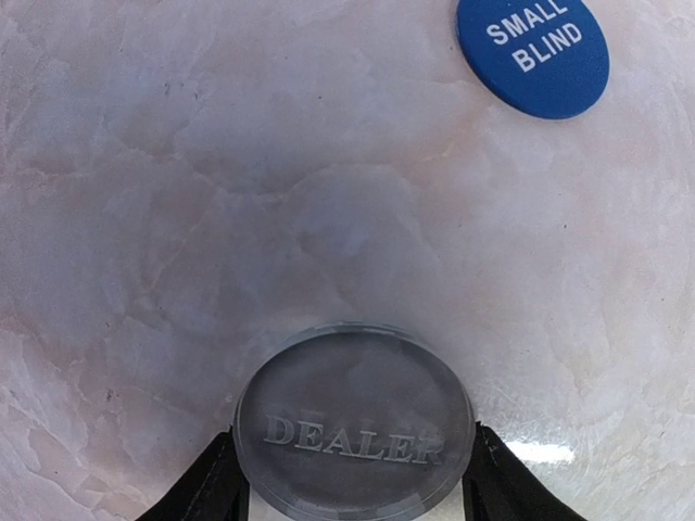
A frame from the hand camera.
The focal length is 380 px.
> Where along the depth axis is the point at (424, 259), counting from the camera in meters?
0.093
> Depth reading at the point at (267, 63) in meters?
0.088
> Find the distance between the point at (349, 267) and the camera. Use meters.
0.093
> The point at (424, 373) — depth in meters?
0.093
> how far away is the point at (211, 410) from the camera in this shot
Use meters.
0.096
> How far does the camera sit from the point at (575, 36) in meters?
0.084
